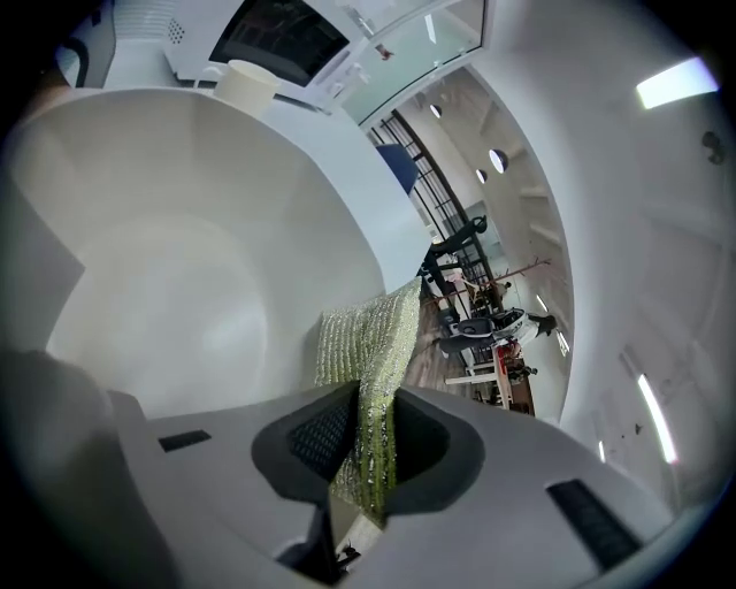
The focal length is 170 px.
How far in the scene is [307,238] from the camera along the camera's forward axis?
15.3 centimetres

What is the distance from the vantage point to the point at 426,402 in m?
0.07

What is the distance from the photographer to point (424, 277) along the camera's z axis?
2.24 m

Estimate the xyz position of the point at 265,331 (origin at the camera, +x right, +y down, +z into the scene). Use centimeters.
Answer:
(-9.5, 3.2, 13.9)

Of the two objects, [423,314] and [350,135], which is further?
[423,314]

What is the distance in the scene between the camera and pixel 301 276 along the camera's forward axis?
153 millimetres

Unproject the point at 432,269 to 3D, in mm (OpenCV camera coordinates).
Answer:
(664, -282, 1849)

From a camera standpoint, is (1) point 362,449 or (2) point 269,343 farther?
(2) point 269,343

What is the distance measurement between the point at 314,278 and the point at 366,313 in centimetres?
6.6

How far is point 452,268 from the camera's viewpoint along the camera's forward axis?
5.512 feet

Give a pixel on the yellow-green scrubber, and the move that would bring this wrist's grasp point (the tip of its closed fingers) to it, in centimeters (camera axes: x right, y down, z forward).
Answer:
(368, 341), offset (0.4, -2.3, 0.4)

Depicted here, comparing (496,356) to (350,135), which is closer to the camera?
(350,135)

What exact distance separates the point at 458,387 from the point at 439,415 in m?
3.11

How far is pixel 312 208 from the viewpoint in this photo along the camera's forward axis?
0.480ft

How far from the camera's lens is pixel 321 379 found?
115 millimetres

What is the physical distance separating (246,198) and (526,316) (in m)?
2.27

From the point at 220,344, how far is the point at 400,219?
0.56 meters

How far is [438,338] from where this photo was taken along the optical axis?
239.9cm
